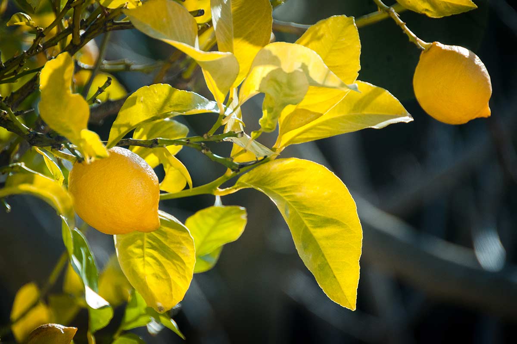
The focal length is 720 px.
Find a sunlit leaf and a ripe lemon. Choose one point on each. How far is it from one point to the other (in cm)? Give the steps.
Sunlit leaf: pixel (316, 220), depth ≈ 54.4 cm
Ripe lemon: pixel (116, 193), depth ≈ 51.1 cm
Difference across the image ≈ 14.6 cm
Depth difference = 54.4 − 51.1 = 3.3 cm
Distance = √(difference across the image² + depth difference²) = √(14.6² + 3.3²) = 15.0 cm
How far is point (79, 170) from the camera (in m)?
0.507
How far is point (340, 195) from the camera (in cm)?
53.4
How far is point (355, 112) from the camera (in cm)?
55.4
